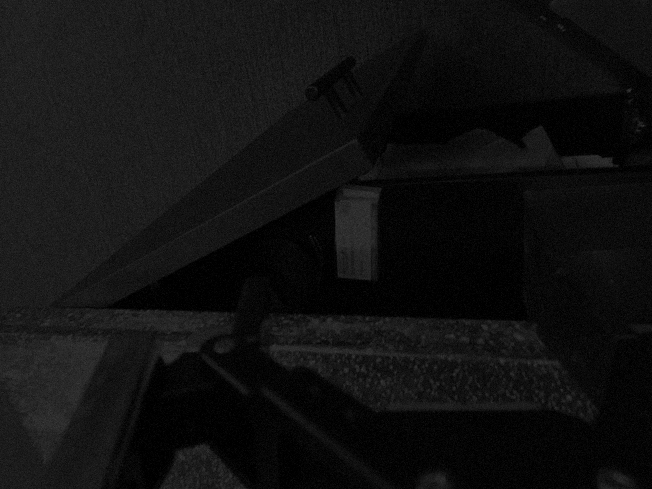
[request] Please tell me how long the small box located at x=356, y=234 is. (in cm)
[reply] It's 12.9 cm long.
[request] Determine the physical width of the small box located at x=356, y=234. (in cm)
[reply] Roughly 5.6 cm.
